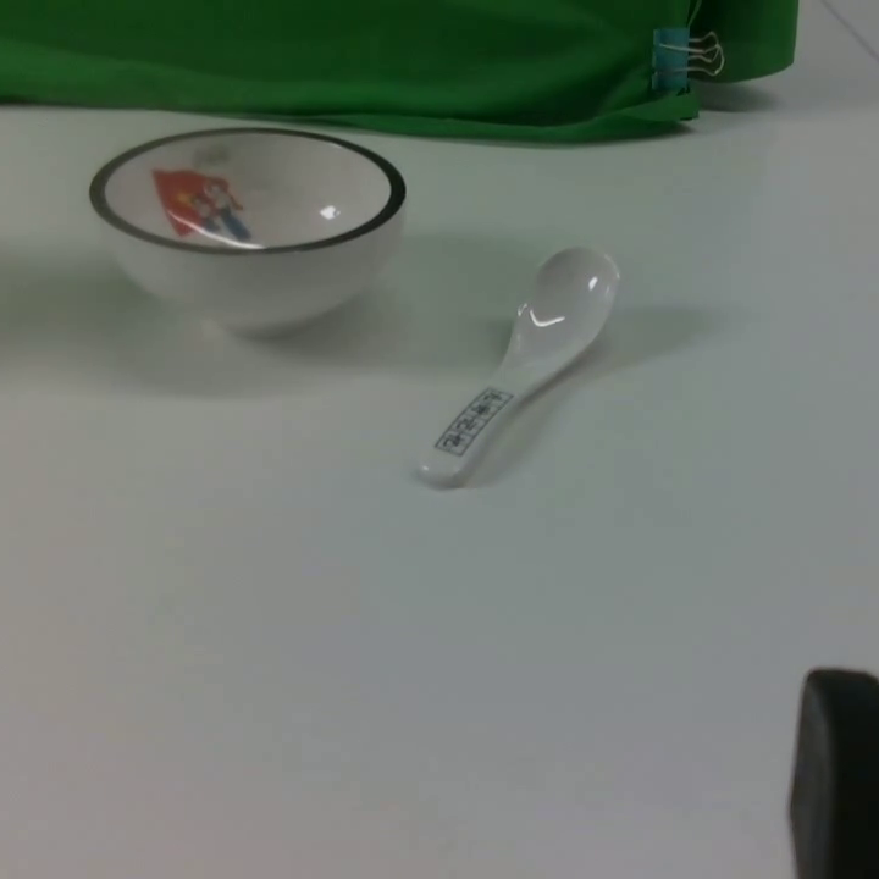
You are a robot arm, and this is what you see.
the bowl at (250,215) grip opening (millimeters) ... 99
